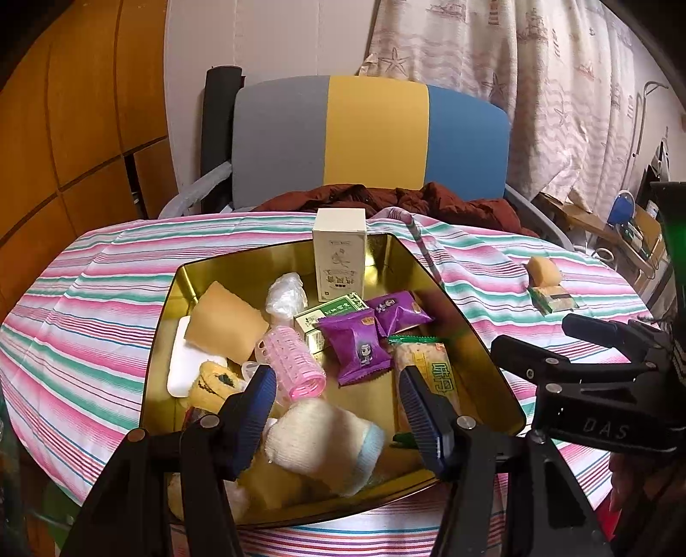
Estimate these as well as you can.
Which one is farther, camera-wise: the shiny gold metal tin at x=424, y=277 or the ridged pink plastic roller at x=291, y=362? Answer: shiny gold metal tin
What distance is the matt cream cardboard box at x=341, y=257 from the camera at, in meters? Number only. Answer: 0.258
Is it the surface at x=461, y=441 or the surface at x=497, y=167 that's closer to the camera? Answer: surface at x=461, y=441
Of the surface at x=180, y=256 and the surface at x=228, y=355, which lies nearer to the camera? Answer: surface at x=228, y=355
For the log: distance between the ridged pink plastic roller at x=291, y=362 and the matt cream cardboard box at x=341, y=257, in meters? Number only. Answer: 0.115
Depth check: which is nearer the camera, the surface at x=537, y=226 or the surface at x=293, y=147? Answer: surface at x=537, y=226
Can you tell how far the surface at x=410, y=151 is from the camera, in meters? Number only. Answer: 0.827
